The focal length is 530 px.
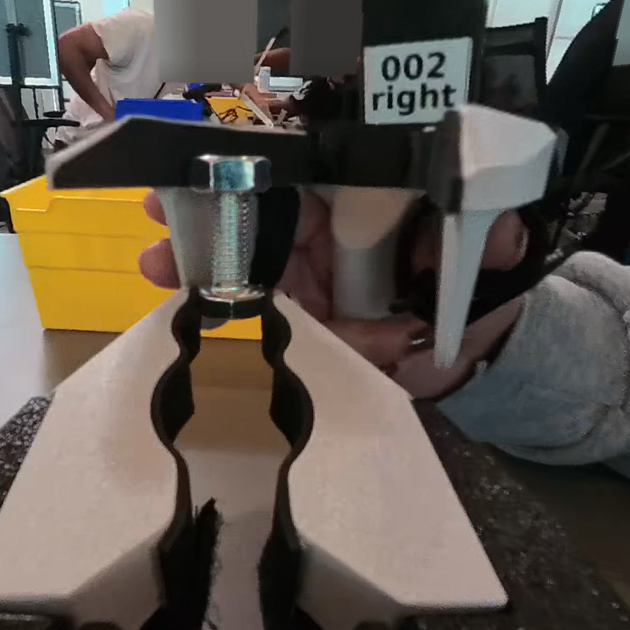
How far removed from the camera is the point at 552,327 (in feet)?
0.806

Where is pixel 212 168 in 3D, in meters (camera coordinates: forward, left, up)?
(0.120, 0.025, 0.033)

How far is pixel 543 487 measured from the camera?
0.274 metres

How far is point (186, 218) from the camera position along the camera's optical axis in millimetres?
143

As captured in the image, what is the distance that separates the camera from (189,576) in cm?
19.5

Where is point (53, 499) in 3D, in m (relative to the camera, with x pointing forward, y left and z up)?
(0.068, 0.038, -0.026)

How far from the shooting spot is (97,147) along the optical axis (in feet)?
0.350

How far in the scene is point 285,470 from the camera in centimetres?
8.0

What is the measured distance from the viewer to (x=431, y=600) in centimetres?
6.4

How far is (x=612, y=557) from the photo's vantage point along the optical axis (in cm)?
23.9

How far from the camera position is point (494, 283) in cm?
16.9
